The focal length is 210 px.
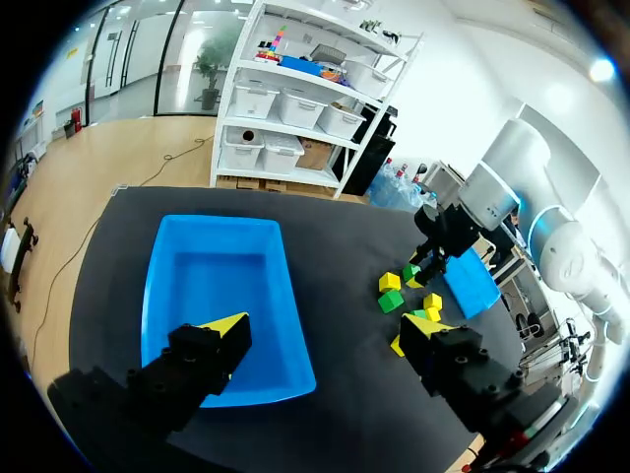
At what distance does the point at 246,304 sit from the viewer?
0.26 m

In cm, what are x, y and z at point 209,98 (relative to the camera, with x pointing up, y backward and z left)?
(197.6, -202.3, 159.5)

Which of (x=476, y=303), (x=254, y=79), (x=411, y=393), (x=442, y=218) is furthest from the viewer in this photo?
(x=254, y=79)

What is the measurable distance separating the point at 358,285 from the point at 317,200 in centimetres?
23.2

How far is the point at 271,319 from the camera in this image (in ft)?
0.86

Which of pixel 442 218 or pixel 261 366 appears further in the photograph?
pixel 442 218

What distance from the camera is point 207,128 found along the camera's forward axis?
76.07 inches

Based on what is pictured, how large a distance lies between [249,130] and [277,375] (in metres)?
1.41

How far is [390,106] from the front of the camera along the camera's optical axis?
158.8cm

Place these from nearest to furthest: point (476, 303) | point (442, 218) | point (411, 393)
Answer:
point (411, 393)
point (442, 218)
point (476, 303)

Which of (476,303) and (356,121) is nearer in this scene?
(476,303)

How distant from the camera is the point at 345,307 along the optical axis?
1.074 ft

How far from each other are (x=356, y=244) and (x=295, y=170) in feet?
4.64

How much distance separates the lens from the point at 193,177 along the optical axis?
1.38 m

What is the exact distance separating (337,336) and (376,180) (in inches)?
76.09

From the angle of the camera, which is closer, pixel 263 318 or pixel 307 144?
pixel 263 318

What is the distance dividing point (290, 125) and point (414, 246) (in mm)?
1216

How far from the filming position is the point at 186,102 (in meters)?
1.95

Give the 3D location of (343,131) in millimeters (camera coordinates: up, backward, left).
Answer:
(843, -1436, -142)

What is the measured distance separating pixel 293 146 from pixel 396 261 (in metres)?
1.33

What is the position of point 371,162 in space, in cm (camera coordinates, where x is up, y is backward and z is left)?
(74.7, -182.8, -44.4)

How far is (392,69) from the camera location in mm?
1328

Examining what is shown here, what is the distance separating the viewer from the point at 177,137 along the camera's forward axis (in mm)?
1629
